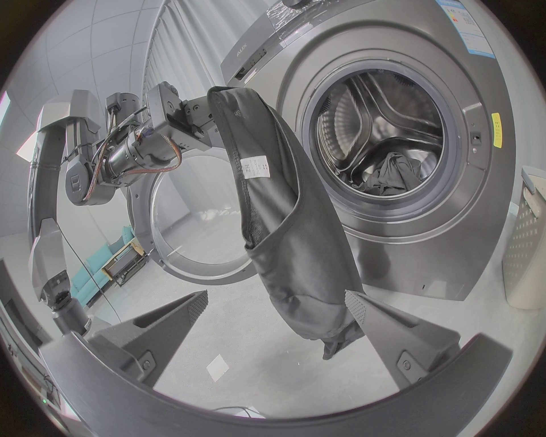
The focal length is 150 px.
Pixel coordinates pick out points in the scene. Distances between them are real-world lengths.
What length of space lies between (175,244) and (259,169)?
0.329 metres

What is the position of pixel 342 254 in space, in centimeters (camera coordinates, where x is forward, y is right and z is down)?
(20.7, 10.4, 5.5)

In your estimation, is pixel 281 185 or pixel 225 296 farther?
pixel 225 296

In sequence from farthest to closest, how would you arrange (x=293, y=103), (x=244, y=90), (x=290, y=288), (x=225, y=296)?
(x=225, y=296), (x=293, y=103), (x=290, y=288), (x=244, y=90)

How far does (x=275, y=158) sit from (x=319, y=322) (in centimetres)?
29.0

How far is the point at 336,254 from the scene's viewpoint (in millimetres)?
197

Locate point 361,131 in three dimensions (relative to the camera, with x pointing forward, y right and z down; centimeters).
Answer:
(44.4, 31.8, -31.6)

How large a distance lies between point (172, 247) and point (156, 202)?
0.397 feet

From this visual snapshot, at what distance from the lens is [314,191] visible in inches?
6.79

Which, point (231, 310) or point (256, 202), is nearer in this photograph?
point (256, 202)

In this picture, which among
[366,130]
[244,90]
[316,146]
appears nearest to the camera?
[244,90]

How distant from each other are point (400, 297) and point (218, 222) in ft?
2.052

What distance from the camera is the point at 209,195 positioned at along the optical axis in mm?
327

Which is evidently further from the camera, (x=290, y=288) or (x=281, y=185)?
(x=290, y=288)

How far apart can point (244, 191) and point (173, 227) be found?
0.278m

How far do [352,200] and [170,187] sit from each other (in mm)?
448

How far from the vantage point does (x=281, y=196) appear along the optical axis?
15.5 cm

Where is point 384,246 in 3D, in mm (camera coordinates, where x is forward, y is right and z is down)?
(334, 295, 77)

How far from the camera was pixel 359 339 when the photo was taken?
13.11 inches

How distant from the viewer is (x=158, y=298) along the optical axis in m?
0.929

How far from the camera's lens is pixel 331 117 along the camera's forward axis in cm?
49.9

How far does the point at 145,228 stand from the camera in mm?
301

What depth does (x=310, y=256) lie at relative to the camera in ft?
0.604
